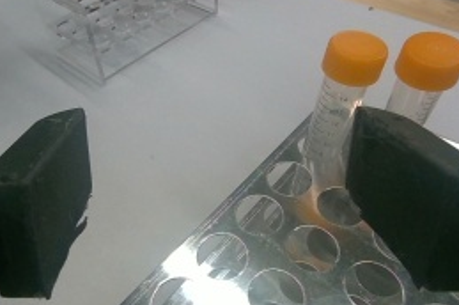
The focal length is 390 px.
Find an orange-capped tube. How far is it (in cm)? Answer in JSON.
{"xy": [355, 61], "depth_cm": 13.2}
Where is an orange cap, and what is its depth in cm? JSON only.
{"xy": [433, 59], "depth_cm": 13.0}
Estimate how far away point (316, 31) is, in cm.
37.5
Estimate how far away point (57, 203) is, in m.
0.081
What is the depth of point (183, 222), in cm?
23.9
